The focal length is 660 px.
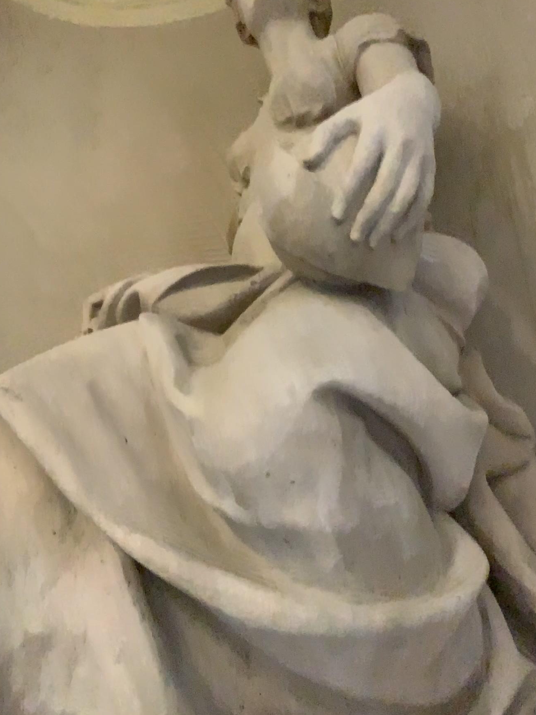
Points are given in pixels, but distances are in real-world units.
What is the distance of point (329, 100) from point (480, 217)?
2.30ft

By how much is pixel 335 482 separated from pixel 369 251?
445 millimetres

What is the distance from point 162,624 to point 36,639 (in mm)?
224

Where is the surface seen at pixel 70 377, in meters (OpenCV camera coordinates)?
(-0.41, 0.04, 1.36)

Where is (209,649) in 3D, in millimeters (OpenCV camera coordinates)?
(-108, 538, 1235)

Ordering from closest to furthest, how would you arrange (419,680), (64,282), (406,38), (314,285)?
(419,680) → (314,285) → (406,38) → (64,282)

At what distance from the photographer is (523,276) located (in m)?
2.12

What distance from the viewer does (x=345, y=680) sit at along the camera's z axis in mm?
1167

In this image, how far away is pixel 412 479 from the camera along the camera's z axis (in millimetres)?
1352

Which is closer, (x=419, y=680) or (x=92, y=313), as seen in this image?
(x=419, y=680)

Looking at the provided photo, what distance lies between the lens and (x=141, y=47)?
3605mm

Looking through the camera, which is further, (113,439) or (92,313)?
(92,313)

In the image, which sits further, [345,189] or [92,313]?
[92,313]

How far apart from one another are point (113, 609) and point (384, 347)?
69cm

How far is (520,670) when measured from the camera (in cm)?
134

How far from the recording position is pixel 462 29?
259 centimetres

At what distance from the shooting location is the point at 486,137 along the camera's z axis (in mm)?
2371

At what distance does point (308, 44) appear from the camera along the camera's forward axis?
7.33 ft

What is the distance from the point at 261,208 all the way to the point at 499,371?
44.9 inches

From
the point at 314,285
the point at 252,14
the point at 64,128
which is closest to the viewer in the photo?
the point at 314,285

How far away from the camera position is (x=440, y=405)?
49.6 inches

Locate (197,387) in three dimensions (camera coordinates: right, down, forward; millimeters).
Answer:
(-132, 55, 1230)

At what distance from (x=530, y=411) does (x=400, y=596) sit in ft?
3.34
